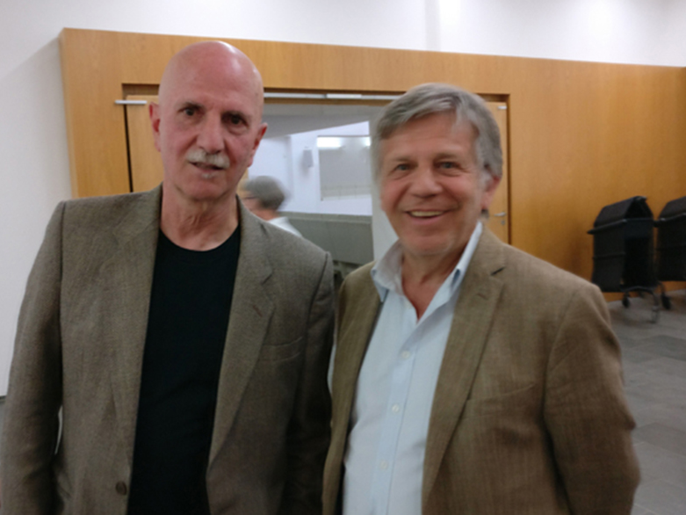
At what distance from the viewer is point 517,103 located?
6.56 m

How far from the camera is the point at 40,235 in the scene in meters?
4.69

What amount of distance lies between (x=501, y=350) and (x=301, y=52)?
4.77m

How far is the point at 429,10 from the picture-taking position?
641cm

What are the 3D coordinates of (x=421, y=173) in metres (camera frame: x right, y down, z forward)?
(0.17, -0.19, 1.26)

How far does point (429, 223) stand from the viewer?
1264 mm

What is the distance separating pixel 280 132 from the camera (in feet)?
41.8

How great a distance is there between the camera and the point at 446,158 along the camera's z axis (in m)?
1.24

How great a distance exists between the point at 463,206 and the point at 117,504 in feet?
3.26

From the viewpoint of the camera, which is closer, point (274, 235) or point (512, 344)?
point (512, 344)

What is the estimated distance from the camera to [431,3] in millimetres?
6405

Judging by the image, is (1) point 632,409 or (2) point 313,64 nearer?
(1) point 632,409

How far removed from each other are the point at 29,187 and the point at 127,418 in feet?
13.5

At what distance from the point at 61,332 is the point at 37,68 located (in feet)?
13.7

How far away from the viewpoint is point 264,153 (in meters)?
13.7

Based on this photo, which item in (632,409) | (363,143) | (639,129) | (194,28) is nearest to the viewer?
(632,409)

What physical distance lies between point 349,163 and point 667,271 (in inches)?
362

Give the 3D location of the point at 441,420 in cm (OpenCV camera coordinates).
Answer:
(19, 32, 111)

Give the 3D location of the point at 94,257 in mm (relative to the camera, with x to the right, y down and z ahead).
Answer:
(-575, 1, 1314)

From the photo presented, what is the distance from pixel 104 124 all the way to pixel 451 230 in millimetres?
3997

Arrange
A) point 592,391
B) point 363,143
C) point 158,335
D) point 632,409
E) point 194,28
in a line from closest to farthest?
point 592,391, point 158,335, point 632,409, point 194,28, point 363,143

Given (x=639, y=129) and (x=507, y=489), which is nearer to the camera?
(x=507, y=489)

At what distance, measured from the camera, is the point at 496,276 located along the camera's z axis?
1.21 m
